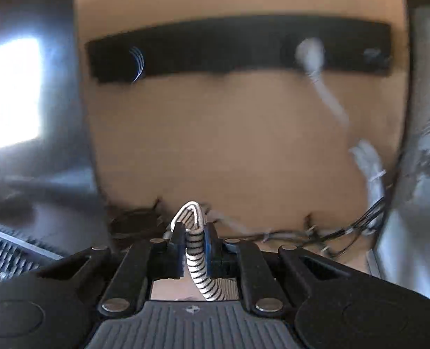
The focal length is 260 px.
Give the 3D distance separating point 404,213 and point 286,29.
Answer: 12.4 inches
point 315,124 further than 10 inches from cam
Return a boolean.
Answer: true
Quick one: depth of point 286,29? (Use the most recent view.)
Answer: 12.5 inches
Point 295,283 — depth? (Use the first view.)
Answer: 2.8 inches
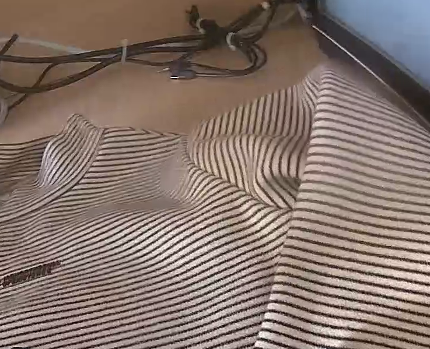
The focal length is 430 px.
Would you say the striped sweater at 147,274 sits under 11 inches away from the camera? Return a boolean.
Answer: true
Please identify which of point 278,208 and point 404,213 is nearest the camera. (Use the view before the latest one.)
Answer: point 404,213
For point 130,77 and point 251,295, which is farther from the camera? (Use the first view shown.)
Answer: point 130,77
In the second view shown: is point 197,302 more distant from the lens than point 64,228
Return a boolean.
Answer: false
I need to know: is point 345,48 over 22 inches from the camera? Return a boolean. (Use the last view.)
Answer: false
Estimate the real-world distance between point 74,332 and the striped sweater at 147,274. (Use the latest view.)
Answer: 1.7 inches
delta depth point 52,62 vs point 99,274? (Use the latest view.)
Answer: 9.1 inches
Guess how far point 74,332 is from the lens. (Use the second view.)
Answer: 7.1 inches
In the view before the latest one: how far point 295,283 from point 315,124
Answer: 14.3 inches
